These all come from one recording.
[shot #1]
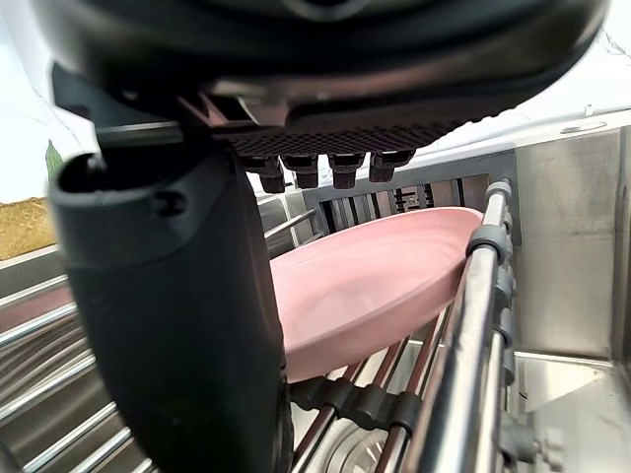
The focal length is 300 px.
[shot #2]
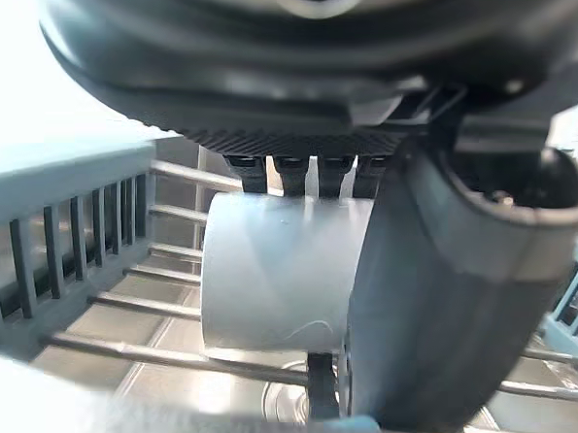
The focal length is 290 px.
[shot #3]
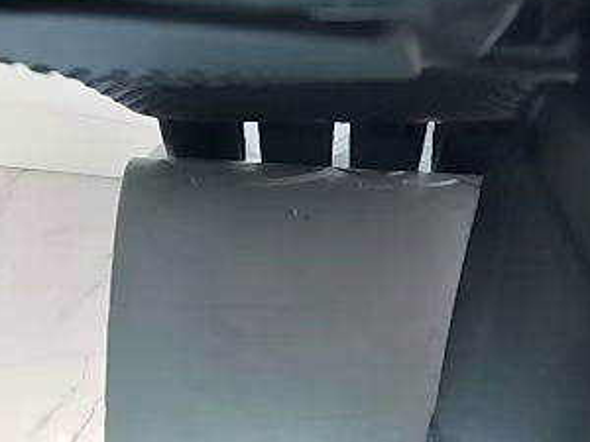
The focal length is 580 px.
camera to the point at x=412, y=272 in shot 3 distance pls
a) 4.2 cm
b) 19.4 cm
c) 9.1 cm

c)

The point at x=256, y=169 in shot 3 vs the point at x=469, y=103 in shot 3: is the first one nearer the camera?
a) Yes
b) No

b)

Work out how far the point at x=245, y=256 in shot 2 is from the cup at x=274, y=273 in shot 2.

1.1 cm.

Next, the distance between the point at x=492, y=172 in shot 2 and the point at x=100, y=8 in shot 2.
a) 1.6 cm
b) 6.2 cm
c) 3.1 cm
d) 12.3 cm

b)

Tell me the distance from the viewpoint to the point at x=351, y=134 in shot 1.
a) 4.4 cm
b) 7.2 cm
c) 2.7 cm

b)

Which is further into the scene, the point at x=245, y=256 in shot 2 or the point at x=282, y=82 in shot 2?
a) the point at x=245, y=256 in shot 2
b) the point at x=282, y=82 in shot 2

a)

